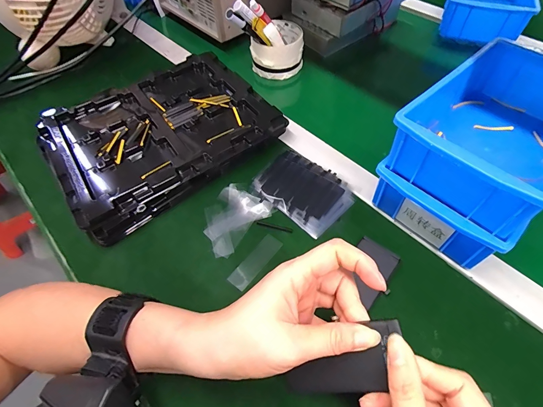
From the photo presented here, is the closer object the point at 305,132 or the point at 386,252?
the point at 386,252

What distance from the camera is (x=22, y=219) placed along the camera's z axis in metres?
1.003

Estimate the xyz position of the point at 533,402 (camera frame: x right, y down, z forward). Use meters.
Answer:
(0.216, 0.164, 0.259)

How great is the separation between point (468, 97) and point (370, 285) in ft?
1.020

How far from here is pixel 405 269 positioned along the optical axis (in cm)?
32.5

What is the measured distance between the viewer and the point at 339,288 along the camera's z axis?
0.747 feet

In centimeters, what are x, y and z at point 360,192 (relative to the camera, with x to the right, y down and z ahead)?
(10.7, -1.3, 37.5)

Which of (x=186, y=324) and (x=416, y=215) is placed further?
(x=416, y=215)

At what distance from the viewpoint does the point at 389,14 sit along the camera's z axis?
57.0cm

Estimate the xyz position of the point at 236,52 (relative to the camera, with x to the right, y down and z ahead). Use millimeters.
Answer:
(-65, -279, 578)

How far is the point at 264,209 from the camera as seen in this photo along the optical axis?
0.368 metres

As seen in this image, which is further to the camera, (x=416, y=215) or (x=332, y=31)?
(x=332, y=31)

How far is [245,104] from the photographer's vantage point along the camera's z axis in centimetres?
43.5

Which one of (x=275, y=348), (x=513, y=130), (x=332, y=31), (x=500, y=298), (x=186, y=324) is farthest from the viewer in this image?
(x=332, y=31)

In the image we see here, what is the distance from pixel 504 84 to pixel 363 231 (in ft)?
0.762

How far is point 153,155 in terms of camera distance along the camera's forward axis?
0.398m

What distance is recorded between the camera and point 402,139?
0.919 ft

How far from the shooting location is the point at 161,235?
13.78 inches

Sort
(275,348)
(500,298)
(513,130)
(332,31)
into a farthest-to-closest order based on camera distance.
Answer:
(332,31), (513,130), (500,298), (275,348)

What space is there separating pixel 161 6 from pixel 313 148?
0.466 meters

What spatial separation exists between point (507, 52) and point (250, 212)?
1.096 feet

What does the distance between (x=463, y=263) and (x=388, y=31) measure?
1.686 feet

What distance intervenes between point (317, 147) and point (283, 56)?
0.174 metres
